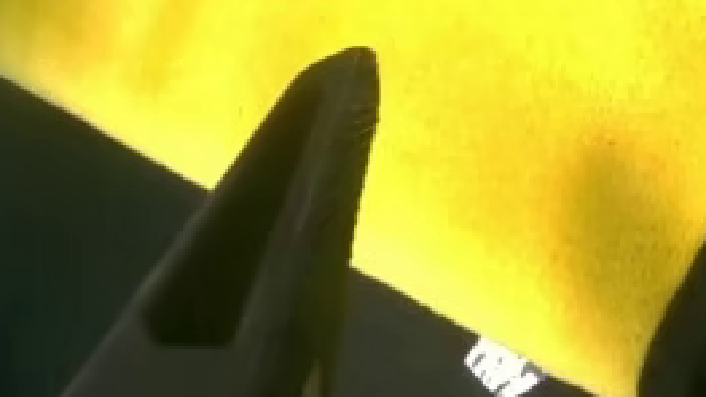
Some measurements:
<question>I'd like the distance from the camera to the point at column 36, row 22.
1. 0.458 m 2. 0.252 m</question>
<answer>2</answer>
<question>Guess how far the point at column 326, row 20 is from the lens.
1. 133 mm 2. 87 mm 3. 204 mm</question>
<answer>3</answer>
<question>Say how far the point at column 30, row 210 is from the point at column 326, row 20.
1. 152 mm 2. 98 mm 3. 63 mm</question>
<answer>1</answer>
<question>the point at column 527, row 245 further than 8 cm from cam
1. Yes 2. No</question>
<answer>1</answer>
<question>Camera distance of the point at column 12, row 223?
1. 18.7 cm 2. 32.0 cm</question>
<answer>2</answer>
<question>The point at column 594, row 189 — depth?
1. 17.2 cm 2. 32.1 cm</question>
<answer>1</answer>
